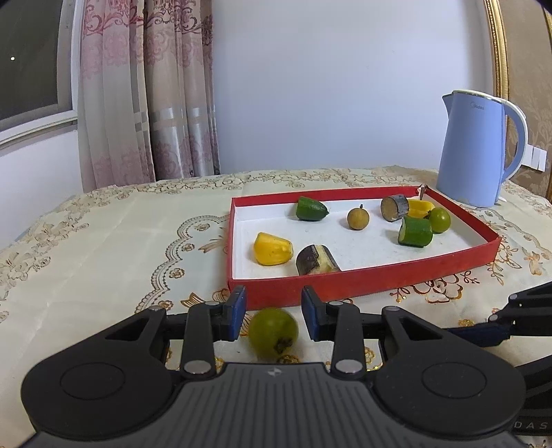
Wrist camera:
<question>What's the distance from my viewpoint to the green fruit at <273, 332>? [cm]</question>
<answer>Roughly 15.0 cm.</answer>
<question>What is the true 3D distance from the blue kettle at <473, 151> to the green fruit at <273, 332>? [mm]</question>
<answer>I'd say 500 mm.</answer>
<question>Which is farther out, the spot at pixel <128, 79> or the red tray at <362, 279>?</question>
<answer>The spot at pixel <128, 79> sits farther back.</answer>
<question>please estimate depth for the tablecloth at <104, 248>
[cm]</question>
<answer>Looks like 30.5 cm.</answer>
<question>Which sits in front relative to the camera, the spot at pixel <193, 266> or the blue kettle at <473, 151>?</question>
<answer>The spot at pixel <193, 266> is nearer the lens.</answer>
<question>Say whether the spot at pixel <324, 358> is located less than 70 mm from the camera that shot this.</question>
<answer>no</answer>
